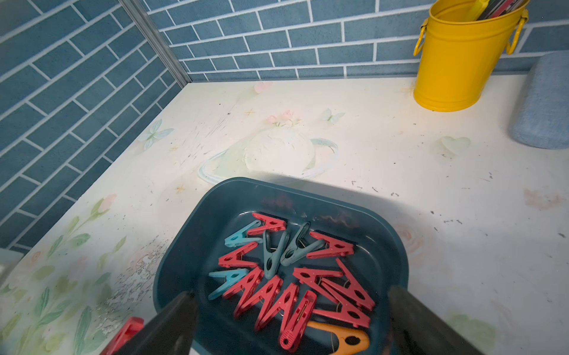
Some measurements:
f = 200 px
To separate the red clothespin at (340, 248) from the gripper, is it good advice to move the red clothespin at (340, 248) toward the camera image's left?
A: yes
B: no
B
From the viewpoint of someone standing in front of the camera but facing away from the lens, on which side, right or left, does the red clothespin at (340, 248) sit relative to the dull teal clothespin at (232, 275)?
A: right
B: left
A
